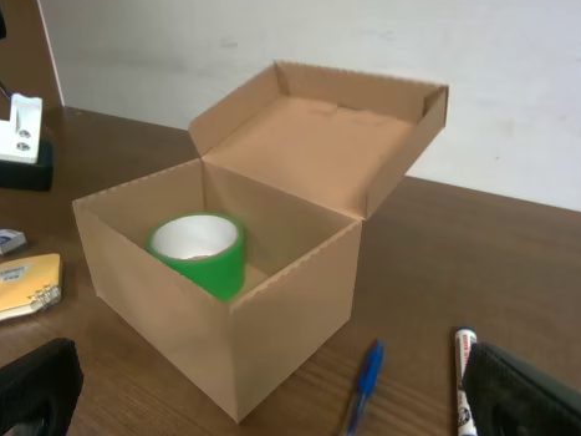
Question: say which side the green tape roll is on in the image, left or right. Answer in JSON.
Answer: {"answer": "left"}

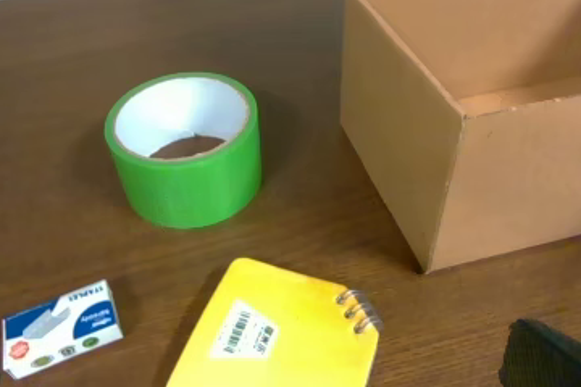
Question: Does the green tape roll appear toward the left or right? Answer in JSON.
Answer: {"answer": "left"}

